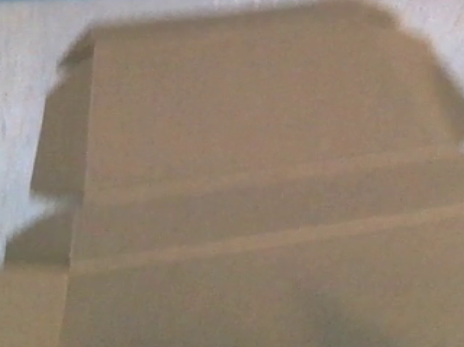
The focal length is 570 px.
whats the distance to the box seen at column 276, row 263 from the gripper fingers
No need to be exact. ~15 centimeters
